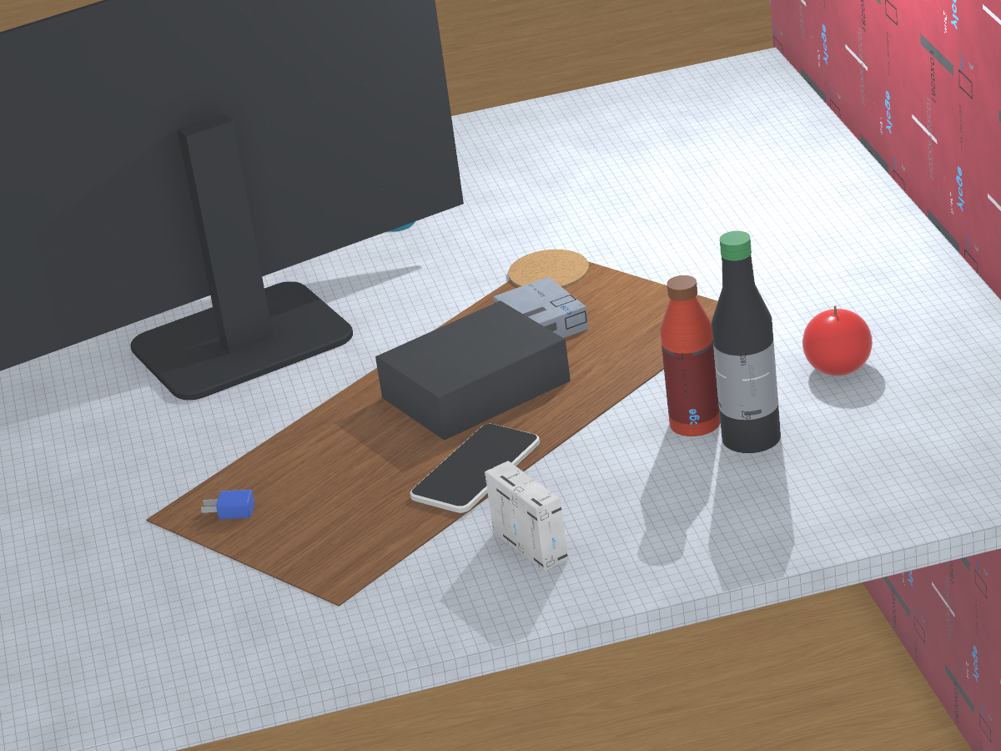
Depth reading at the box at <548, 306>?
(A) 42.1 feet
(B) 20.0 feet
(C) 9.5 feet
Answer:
(C) 9.5 feet
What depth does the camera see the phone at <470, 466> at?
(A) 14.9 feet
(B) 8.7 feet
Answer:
(B) 8.7 feet
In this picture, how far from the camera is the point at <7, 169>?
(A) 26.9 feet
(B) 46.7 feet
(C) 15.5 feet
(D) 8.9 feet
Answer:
(D) 8.9 feet
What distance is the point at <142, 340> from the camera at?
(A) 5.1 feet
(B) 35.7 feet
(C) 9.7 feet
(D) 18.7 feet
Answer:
(C) 9.7 feet
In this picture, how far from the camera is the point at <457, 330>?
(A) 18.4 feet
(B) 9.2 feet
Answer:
(B) 9.2 feet
